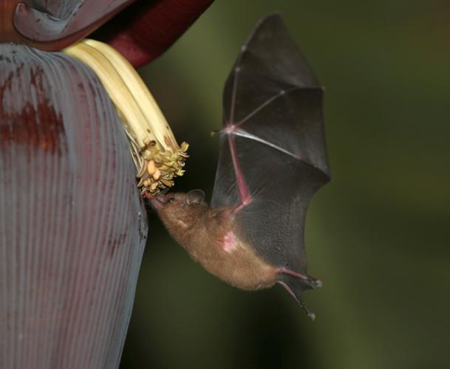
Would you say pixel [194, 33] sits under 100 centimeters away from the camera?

Yes.

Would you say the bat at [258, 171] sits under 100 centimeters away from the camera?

Yes.

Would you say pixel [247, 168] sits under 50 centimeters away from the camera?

No.

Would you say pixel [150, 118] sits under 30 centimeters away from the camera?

No.

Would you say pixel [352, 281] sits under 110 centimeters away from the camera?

Yes.

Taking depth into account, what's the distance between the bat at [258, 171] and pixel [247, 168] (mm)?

~6 millimeters.

